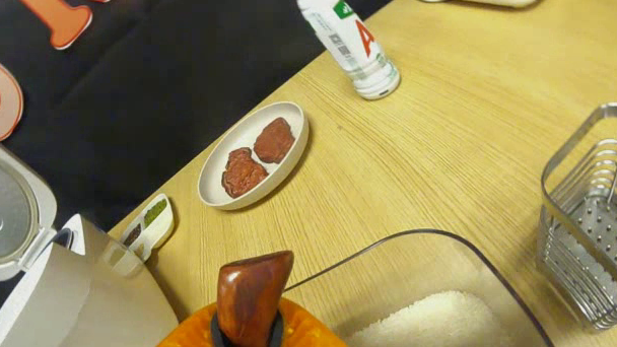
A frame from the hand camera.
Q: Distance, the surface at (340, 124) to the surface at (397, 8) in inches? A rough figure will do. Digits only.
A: 13
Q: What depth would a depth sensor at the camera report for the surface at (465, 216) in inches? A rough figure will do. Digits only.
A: 9
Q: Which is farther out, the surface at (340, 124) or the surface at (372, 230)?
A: surface at (340, 124)
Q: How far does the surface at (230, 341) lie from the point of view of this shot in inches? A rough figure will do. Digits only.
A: 4
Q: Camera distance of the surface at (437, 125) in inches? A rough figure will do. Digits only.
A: 13
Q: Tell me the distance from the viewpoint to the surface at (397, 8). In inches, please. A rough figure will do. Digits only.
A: 22
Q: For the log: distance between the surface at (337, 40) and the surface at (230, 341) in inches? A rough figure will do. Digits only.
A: 13
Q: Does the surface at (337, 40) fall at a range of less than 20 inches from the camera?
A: yes
